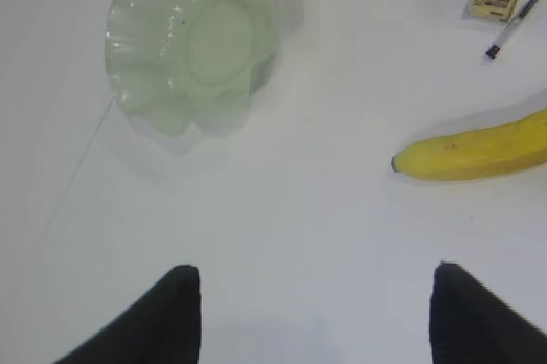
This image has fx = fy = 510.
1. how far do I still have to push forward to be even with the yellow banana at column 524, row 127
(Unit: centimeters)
24.6 cm
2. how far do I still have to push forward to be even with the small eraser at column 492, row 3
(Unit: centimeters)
32.8 cm
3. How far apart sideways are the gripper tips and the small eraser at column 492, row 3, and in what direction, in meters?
right: 0.142 m
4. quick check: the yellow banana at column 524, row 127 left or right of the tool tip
right
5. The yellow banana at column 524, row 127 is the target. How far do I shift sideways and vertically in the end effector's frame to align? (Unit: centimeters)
right: 14.8 cm / down: 3.0 cm
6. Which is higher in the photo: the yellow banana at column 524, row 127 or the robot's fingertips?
the yellow banana at column 524, row 127
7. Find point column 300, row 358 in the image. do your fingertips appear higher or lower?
higher
